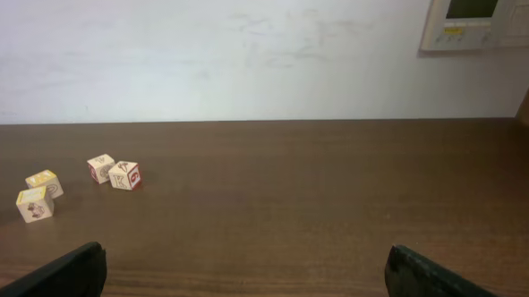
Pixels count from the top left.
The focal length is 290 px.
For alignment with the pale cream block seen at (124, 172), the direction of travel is left.
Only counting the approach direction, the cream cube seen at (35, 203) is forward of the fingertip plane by 223 millimeters.
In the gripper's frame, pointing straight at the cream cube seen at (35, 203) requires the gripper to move down.
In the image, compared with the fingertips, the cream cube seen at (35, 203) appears higher.
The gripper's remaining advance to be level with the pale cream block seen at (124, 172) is 286 millimeters.
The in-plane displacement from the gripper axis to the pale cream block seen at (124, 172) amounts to 170 millimeters left and 124 millimeters down.
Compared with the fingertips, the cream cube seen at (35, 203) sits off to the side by 260 millimeters left.
